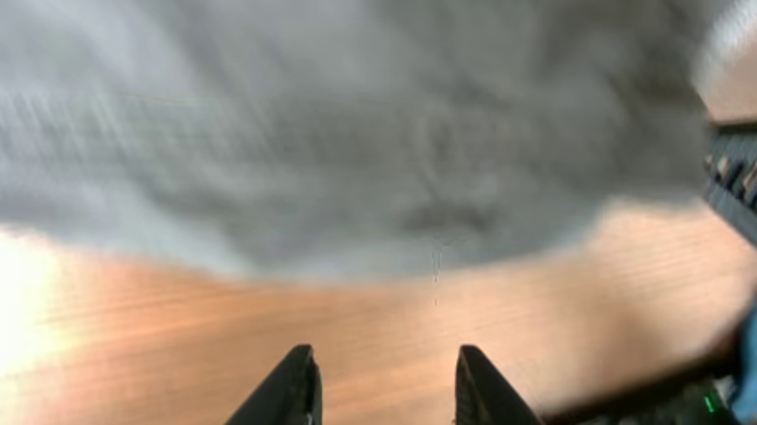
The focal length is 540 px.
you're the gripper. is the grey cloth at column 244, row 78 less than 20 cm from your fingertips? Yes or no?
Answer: yes
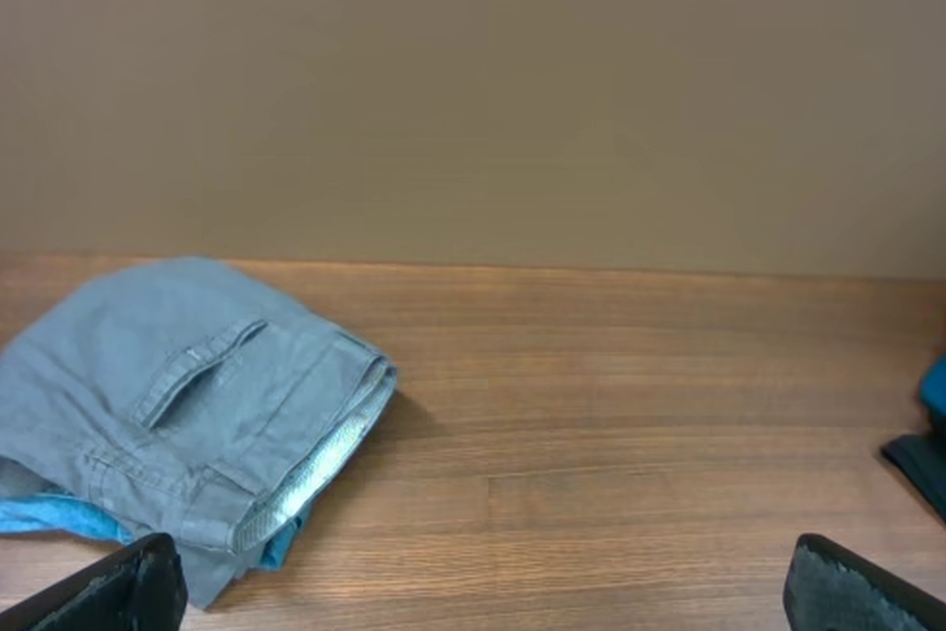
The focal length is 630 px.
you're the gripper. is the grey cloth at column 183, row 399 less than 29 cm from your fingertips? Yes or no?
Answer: no
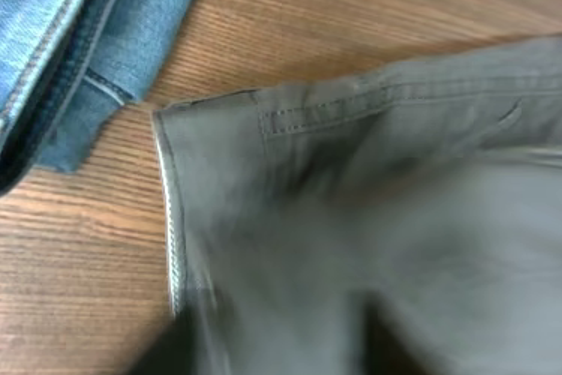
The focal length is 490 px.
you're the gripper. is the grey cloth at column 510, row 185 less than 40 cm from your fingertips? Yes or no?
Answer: yes
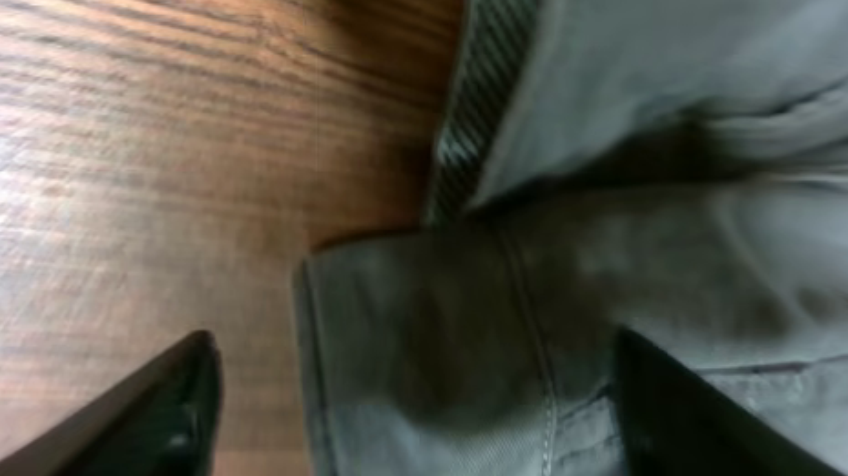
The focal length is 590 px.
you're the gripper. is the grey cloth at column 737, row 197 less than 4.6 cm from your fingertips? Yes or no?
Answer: no
